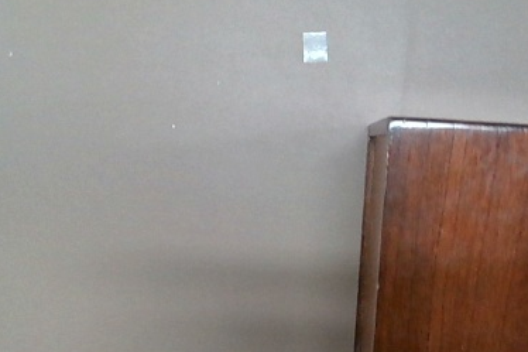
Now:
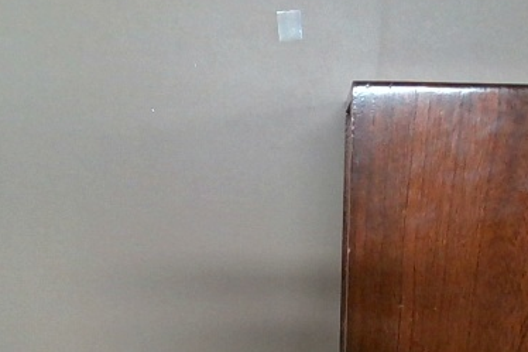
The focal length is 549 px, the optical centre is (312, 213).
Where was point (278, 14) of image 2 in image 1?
[304, 36]
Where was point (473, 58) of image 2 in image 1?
[498, 87]
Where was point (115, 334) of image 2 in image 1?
[125, 350]
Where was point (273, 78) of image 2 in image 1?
[296, 99]
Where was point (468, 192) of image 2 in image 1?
[500, 233]
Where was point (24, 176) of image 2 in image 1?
[40, 187]
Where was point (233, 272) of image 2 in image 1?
[248, 292]
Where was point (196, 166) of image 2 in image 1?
[215, 184]
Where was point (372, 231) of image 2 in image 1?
[402, 267]
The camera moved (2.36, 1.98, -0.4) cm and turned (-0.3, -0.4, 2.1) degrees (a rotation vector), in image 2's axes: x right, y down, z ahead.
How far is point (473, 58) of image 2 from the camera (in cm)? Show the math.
In image 1: (498, 87)
Lens distortion: small
Without the rotation = (498, 87) rotated by (0.3, 0.4, -2.1) degrees = (498, 77)
Shift in x = 498 - 473 = 25 px
Pixels from centre = 498 - 312 = 186 px
Depth = (focal length · move right - pixels from centre · move ahead) / shift = (549 · 2.36 - 186 · (-0.4)) / 25 = (1295.64 - (-74.4)) / 25 = 1370.04 / 25 = 54.8 cm
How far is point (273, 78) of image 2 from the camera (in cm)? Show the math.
In image 1: (296, 99)
Lens distortion: small
Without the rotation = (296, 99) rotated by (0.3, 0.4, -2.1) degrees = (296, 97)
Shift in x = 296 - 273 = 23 px
Pixels from centre = 296 - 312 = -16 px
Depth = (focal length · move right - pixels from centre · move ahead) / shift = (549 · 2.36 - (-16) · (-0.4)) / 23 = (1295.64 - 6.4) / 23 = 1289.24 / 23 = 56.1 cm
